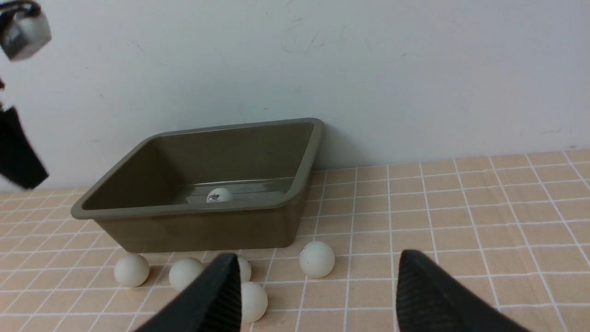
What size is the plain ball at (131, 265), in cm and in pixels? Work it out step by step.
Real size: about 4.0 cm
Edge pixels: (131, 253), (131, 287)
Apparent size = 287 - 253 = 34 px
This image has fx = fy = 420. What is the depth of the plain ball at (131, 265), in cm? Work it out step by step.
Depth = focal length * real size / apparent size = 420 * 4.0 / 34 = 49.4 cm
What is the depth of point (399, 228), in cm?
51.6
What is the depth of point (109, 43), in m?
0.635
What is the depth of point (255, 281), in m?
0.485
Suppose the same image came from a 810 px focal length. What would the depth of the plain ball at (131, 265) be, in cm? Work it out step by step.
Depth = focal length * real size / apparent size = 810 * 4.0 / 34 = 95.3 cm
